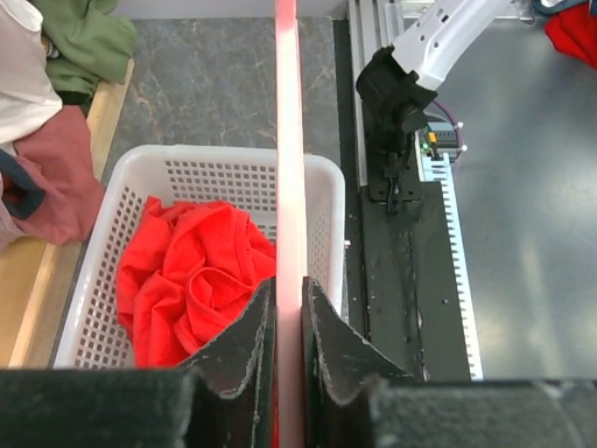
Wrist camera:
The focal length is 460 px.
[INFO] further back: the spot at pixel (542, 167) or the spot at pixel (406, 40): spot at pixel (542, 167)
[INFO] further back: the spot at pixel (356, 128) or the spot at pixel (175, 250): spot at pixel (356, 128)
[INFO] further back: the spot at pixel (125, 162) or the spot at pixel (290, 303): spot at pixel (125, 162)
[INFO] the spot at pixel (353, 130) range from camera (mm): 691
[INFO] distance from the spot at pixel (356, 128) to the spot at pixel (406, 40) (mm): 178
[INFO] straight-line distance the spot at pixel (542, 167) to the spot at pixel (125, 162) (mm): 560
